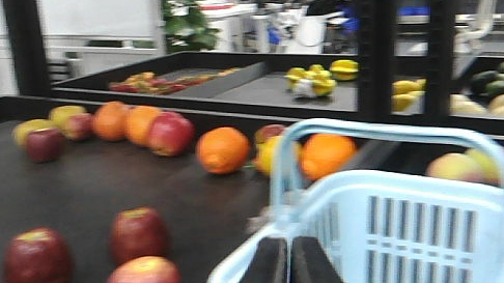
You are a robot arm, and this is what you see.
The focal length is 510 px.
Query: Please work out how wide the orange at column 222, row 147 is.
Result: approx. 10.0 centimeters
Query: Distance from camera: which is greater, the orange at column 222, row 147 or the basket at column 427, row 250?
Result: the orange
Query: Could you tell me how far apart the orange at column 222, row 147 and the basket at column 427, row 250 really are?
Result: approx. 51.0 centimeters
